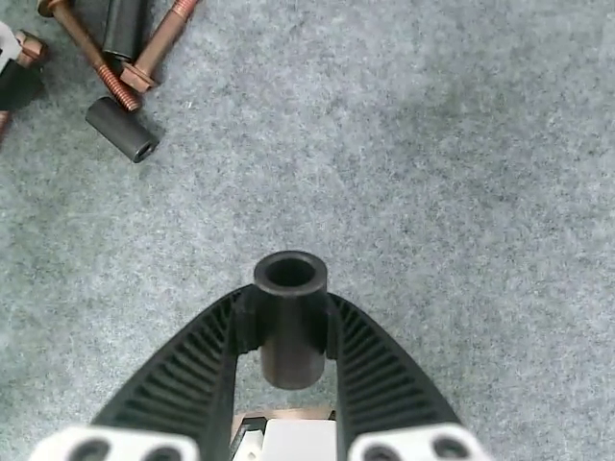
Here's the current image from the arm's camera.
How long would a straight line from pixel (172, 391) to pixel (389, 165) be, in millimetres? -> It comes to 187 mm.
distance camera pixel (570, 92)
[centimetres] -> Maybe 24.2 cm.
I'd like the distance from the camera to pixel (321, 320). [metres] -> Somewhere near 0.123 m.
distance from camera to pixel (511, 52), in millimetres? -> Pixel (511, 52) sits about 240 mm away.
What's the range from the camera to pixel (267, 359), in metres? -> About 0.127 m.
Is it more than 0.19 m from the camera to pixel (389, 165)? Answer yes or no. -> yes
